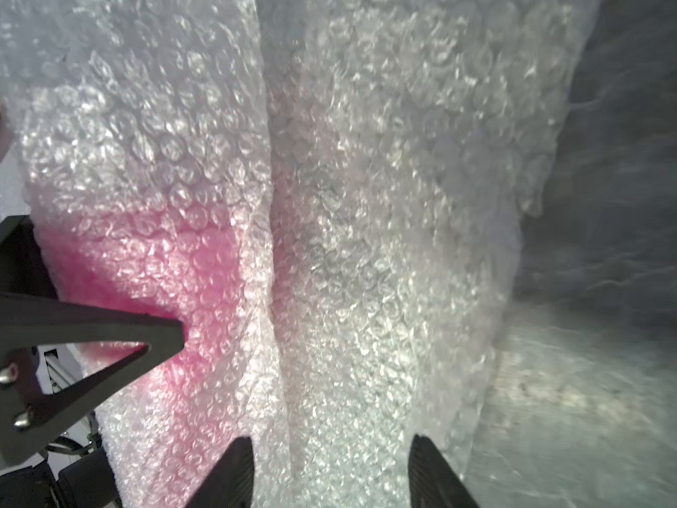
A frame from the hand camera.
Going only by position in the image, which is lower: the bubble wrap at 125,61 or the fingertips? the fingertips
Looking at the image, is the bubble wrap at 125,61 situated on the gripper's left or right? left
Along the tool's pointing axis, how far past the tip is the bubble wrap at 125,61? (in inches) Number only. 2.8
